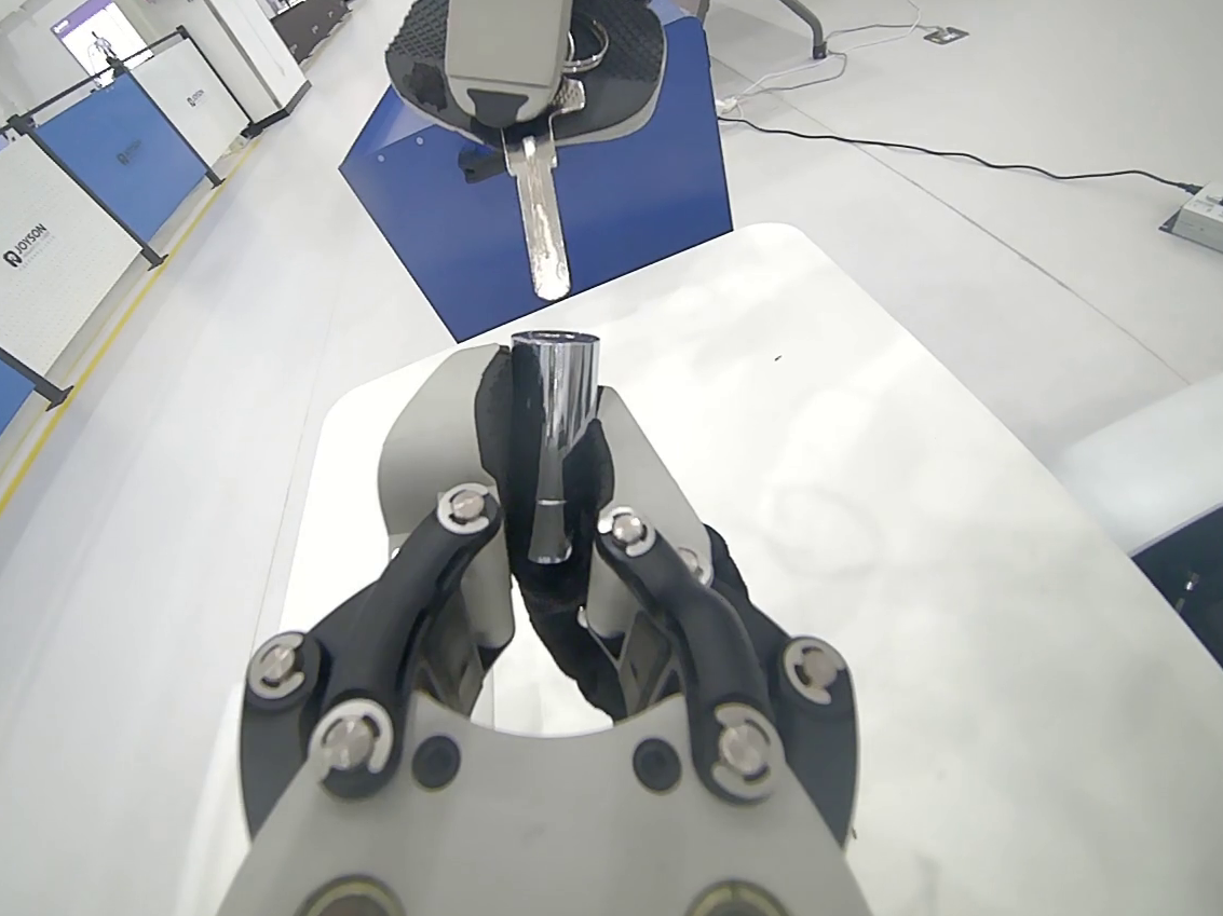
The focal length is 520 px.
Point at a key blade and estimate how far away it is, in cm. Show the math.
Pixel: (531, 163)
Opposite edges: (528, 136), (547, 300)
Size in the image = sqrt((547 - 528)^2 + (300 - 136)^2) = 165 px
Physical size: about 3.3 cm
Depth = focal length * physical size / size in the image = 520 * 3.3 / 165 = 10.4 cm
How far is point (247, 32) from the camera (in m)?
4.856
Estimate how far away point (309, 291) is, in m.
2.385
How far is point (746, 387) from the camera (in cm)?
44.7
